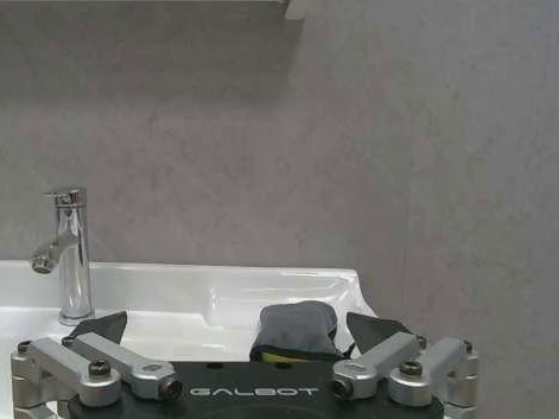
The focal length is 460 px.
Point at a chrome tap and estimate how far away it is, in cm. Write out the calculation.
Location: (71, 202)
Endpoints: (55, 190), (64, 324)
Size in pixels = √((64 − 55)² + (324 − 190)²) = 134 px
Real size ≈ 19.2 cm
Depth = focal length × real size ÷ size in pixels = 460 × 19.2 ÷ 134 = 65.9 cm
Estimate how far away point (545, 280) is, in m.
0.691
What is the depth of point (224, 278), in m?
0.683
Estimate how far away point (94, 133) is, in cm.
69.1
